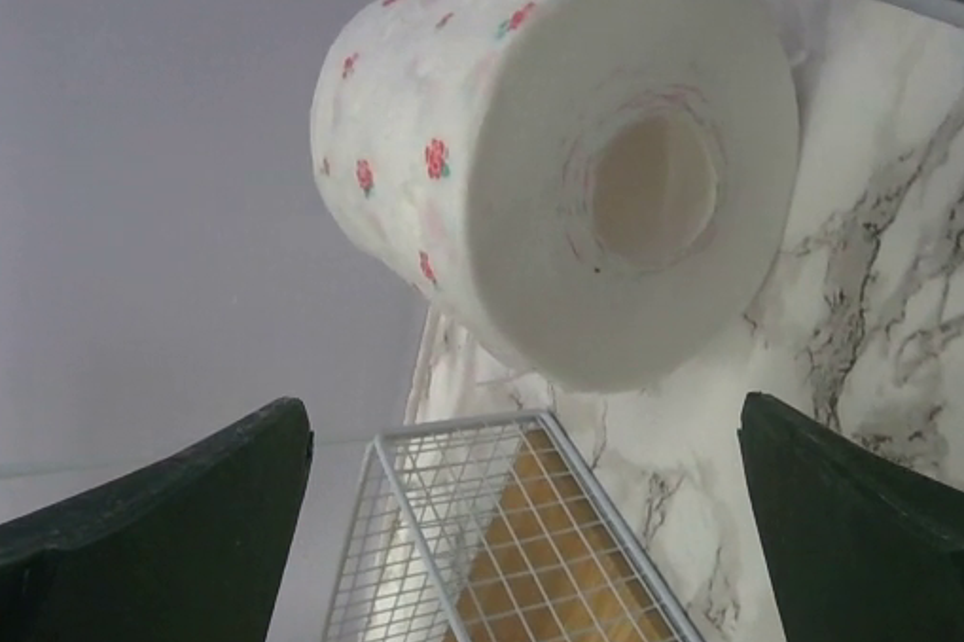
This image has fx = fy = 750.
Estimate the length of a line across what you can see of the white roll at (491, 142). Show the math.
True span ≈ 15.0 cm
Edge pixels: (315, 102), (786, 211)
Span in pixels = √((786 - 315)² + (211 - 102)²) = 483 px
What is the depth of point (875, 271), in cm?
19.8
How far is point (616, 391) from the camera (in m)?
0.208
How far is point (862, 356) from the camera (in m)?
0.203
